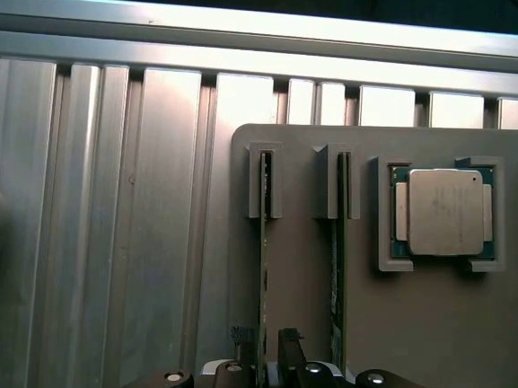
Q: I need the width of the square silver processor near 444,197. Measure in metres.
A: 0.038
